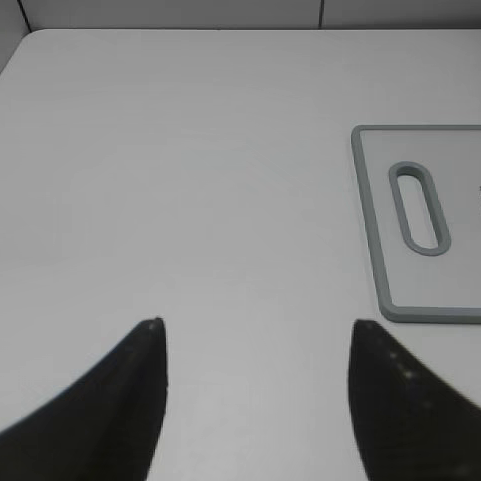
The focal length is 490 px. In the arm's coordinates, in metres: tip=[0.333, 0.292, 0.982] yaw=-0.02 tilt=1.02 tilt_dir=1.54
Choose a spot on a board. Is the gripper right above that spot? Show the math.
Board: at (381, 292)
Where the gripper would land: below the picture
Error right in the picture ≈ 0.110 m
Error up in the picture ≈ 0.154 m
Picture right, in the arm's axes = (cos(yaw), sin(yaw)) = (cos(-0.02), sin(-0.02)) = (1.000, -0.020)
Picture up, in the arm's axes = (-sin(yaw), cos(yaw)) = (0.020, 1.000)
Move = error right × picture right + error up × picture up = 0.110 × (1.000, -0.020) + 0.154 × (0.020, 1.000) = (0.113, 0.152) m
Target = tip + move = (0.333, 0.292) + (0.113, 0.152) = (0.446, 0.444) m
Length of the move = √(0.113² + 0.152²) = 0.189 m
Lined up (within 0.02 m)? 0.189 ≥ 0.02, so no
